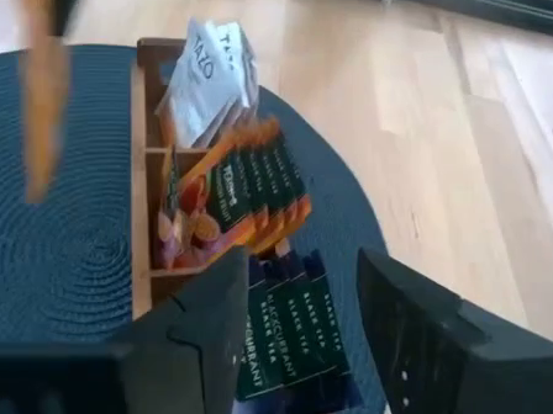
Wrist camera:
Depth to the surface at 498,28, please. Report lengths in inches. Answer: 20.2 inches.
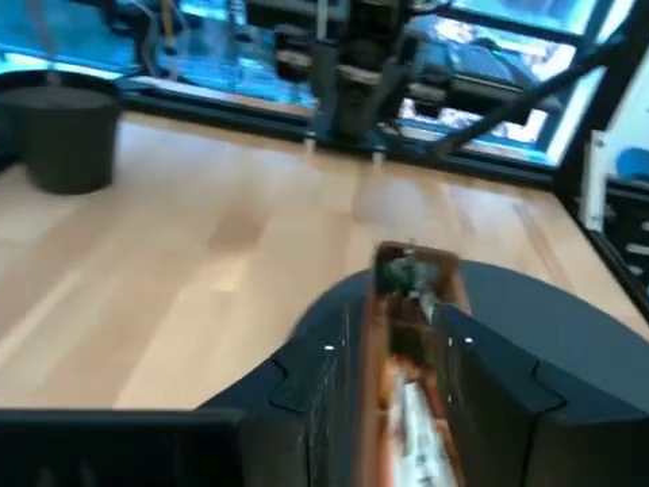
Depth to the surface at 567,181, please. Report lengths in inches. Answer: 26.5 inches.
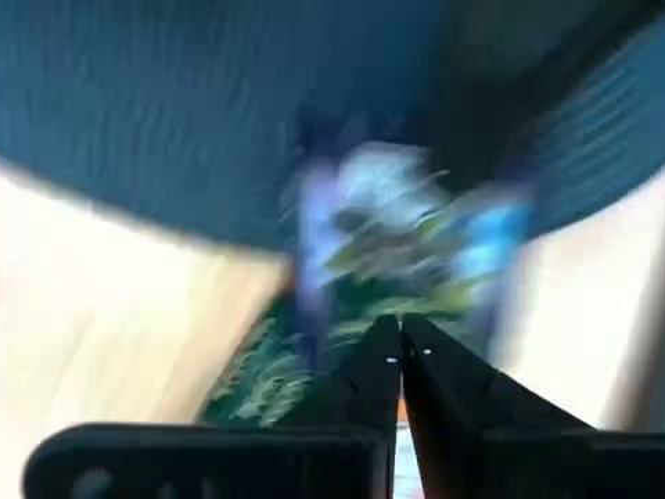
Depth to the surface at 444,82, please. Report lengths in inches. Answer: 5.1 inches.
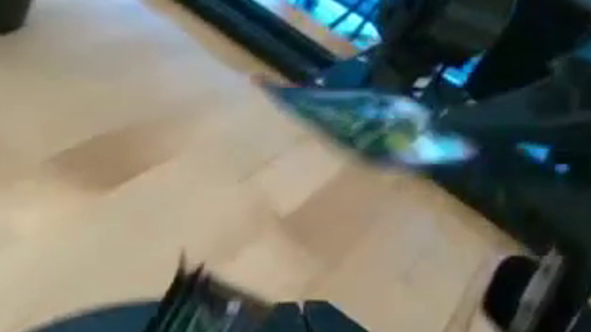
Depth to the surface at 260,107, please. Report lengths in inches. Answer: 23.4 inches.
